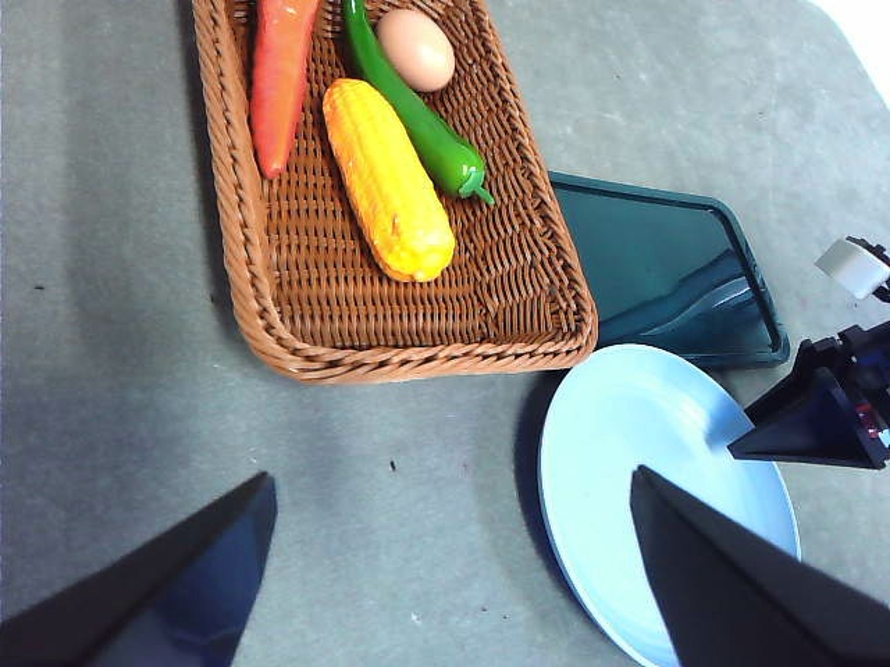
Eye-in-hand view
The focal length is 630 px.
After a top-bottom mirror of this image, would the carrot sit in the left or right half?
left
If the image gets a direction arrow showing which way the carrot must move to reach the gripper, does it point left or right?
right
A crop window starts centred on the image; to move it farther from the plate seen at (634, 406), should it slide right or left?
left
